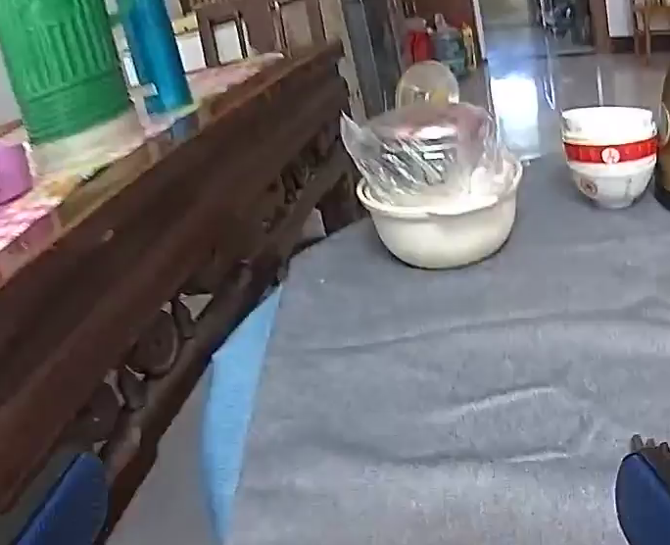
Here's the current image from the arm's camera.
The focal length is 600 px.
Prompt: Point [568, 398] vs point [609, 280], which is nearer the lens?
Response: point [568, 398]

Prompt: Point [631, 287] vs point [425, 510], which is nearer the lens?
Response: point [425, 510]

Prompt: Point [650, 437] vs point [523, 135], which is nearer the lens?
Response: point [650, 437]

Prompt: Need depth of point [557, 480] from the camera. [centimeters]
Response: 31.7 cm

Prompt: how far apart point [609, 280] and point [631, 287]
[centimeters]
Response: 2.1 cm

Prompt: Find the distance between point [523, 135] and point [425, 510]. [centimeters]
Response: 235.8 cm

